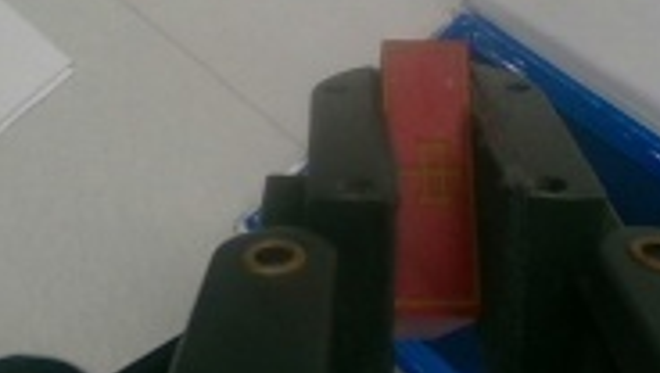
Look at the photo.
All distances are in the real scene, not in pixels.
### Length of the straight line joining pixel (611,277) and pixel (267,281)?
It comes to 3.0 cm.

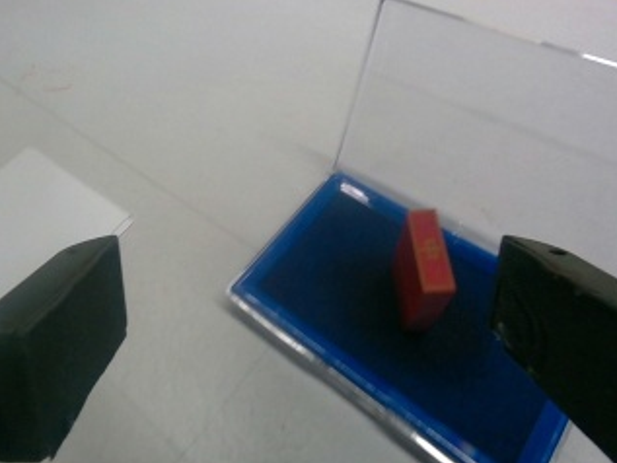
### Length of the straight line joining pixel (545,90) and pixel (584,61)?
It comes to 3.9 cm.

